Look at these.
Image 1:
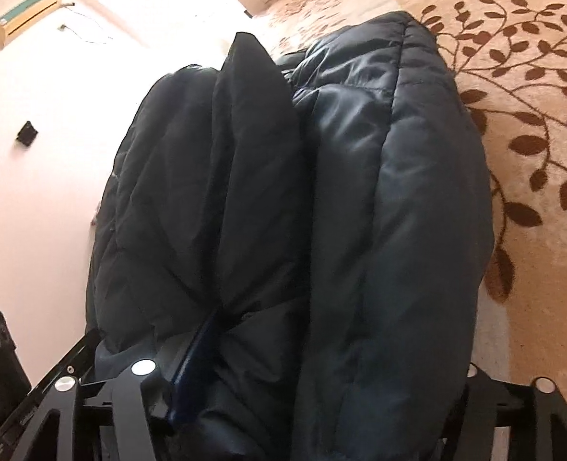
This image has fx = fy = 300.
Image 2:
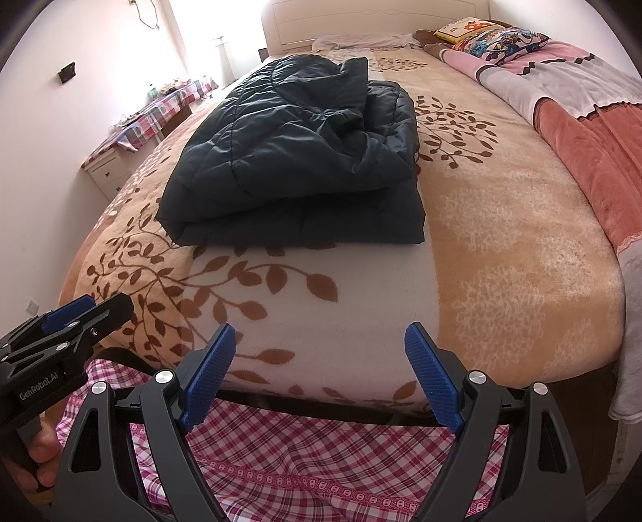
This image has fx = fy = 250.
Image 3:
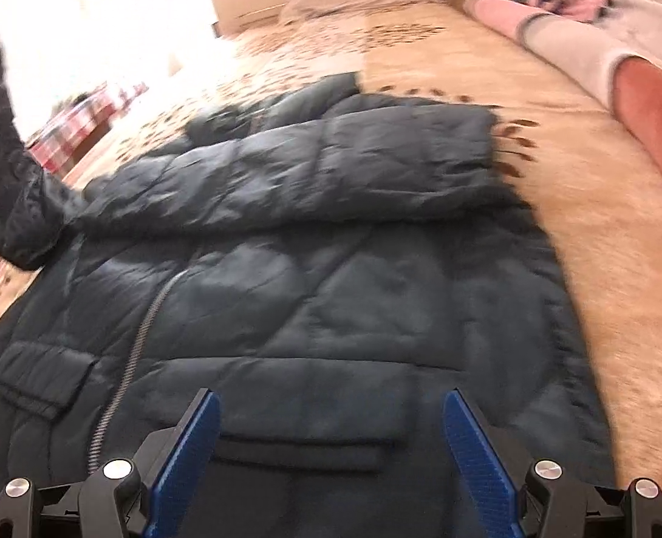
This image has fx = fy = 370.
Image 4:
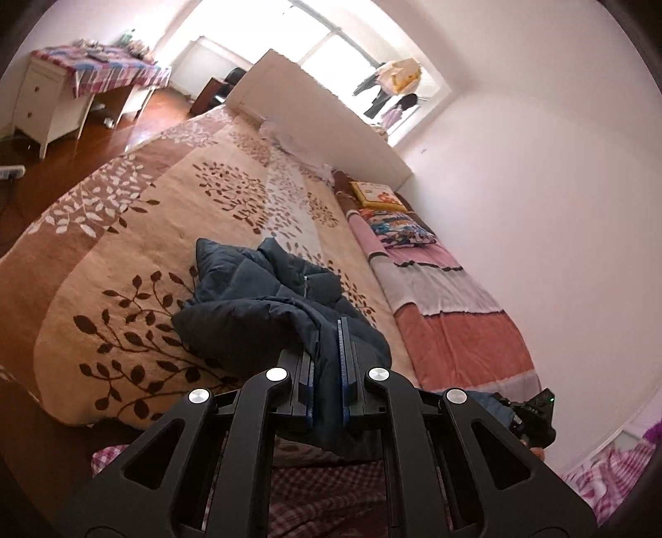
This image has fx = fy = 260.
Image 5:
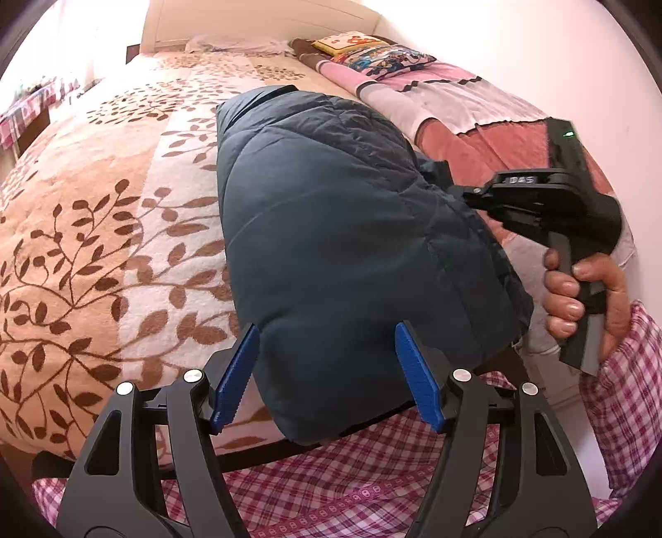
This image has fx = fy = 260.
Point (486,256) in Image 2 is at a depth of 208mm.
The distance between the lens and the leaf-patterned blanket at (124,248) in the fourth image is 317mm.
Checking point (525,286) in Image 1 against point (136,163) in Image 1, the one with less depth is point (525,286) in Image 1.
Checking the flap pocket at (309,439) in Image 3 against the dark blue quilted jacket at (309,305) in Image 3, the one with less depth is the flap pocket.
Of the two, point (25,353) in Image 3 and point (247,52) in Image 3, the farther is point (247,52) in Image 3.
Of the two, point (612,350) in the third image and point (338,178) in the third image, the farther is point (338,178) in the third image.
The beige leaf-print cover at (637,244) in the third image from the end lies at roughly 210mm from the camera.
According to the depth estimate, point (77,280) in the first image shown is 1383mm from the camera.
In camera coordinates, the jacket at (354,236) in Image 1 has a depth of 78mm.
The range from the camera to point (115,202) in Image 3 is 339mm.
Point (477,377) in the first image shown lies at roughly 65mm from the camera.
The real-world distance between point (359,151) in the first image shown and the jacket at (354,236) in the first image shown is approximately 25mm.
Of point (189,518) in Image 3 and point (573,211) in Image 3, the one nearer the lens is point (189,518) in Image 3.
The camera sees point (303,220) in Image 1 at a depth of 98mm.
